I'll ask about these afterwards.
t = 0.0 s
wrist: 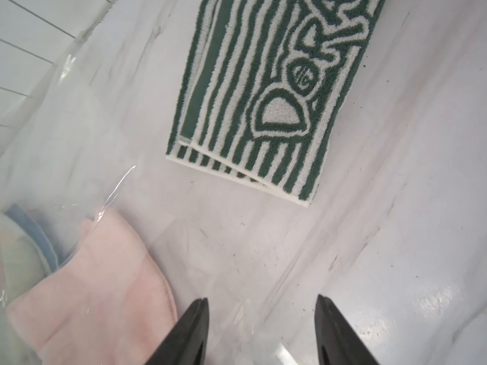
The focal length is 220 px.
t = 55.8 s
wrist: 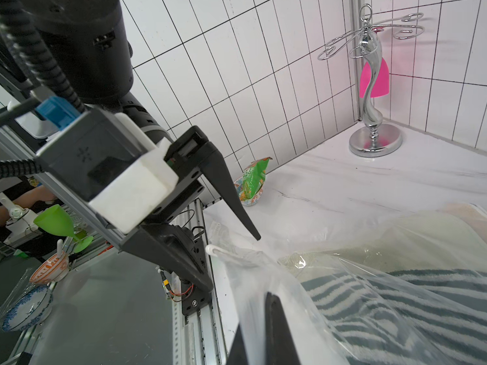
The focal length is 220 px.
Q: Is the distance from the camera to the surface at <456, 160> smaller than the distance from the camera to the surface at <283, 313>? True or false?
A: false
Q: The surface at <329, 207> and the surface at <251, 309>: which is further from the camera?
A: the surface at <329, 207>
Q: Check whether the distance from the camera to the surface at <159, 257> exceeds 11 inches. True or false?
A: false
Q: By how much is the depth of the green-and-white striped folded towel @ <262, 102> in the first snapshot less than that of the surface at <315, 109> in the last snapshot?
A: 22.8 inches
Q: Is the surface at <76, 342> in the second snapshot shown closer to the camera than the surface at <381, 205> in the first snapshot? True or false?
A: false
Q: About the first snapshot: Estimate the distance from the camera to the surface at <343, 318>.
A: about 3.0 inches
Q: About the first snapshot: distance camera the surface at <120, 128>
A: about 12.8 inches
